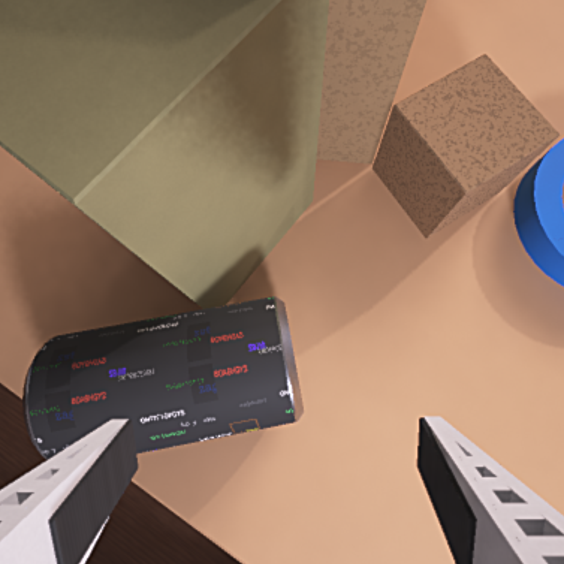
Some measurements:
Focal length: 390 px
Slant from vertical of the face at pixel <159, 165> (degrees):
0
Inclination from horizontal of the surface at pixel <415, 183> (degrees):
90
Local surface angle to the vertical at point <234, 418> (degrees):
41
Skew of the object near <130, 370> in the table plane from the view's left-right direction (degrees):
10
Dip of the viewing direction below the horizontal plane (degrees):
75
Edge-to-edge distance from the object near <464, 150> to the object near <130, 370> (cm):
10
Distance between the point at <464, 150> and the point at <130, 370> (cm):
20
